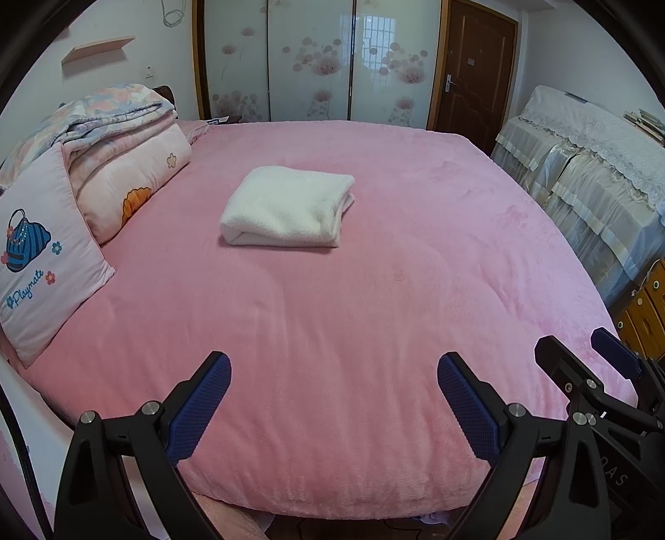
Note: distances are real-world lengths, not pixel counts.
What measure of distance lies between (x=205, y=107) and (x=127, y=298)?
2.312 m

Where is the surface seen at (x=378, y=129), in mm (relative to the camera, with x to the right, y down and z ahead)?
(263, -814, 1323)

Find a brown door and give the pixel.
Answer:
(475, 70)

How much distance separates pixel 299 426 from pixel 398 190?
26.68 inches

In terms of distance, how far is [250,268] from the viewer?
0.486m

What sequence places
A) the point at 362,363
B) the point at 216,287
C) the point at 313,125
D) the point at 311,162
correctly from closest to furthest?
the point at 362,363, the point at 216,287, the point at 311,162, the point at 313,125

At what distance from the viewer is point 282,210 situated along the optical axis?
1.767 feet

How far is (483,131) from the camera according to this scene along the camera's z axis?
7.818ft

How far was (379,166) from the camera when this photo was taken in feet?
2.887

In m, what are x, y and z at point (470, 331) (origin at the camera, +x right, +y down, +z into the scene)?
(0.234, 0.102, 0.385)

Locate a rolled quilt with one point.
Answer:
[117,114]

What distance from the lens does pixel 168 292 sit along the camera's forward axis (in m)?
0.434

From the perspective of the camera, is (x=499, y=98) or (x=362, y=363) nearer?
(x=362, y=363)

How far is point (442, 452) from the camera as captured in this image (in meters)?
0.253

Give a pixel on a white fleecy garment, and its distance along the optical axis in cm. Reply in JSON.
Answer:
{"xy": [287, 210], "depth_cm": 53.8}

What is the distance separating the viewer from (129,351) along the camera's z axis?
1.094 ft

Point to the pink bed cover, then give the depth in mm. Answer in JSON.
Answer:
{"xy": [375, 313], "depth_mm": 412}

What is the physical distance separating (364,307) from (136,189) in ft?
2.589

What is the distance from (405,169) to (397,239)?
1.499 ft

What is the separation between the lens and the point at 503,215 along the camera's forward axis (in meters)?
0.676

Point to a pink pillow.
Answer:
(35, 267)

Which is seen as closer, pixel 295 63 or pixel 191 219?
pixel 191 219
